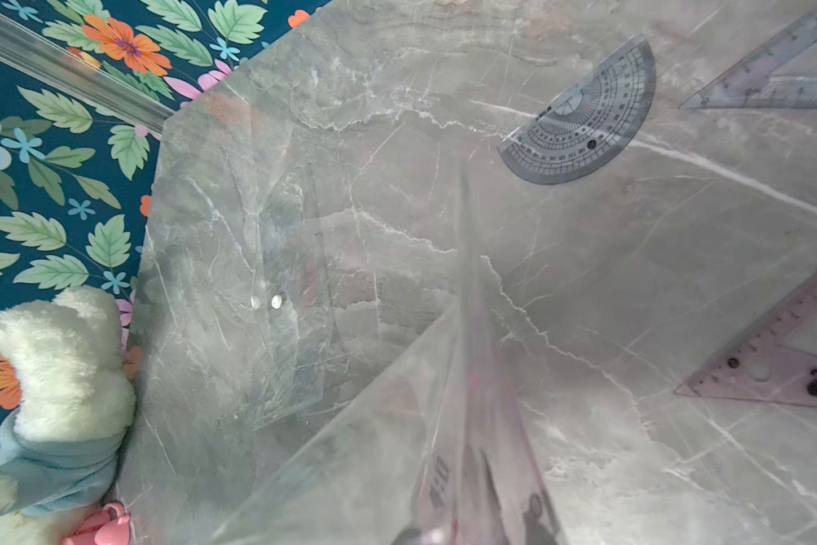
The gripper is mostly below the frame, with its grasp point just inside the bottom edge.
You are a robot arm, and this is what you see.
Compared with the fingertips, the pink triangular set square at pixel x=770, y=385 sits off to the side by 13.2 centimetres to the right.
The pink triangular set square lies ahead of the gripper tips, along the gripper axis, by 7.4 centimetres.
